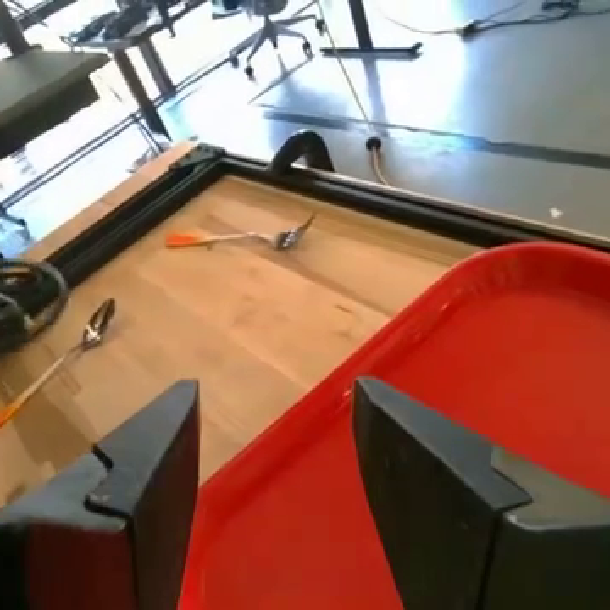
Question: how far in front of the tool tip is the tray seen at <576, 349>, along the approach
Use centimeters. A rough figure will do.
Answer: Along the tool axis, the tray seen at <576, 349> sits beyond the tool tip by 21 centimeters.

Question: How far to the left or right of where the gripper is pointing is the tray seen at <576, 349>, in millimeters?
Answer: The side offset from the fingertips to the tray seen at <576, 349> works out to 203 millimeters to the right.

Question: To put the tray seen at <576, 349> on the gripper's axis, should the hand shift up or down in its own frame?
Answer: To aim directly at the tray seen at <576, 349>, the end effector must shift, in its own frame, down.

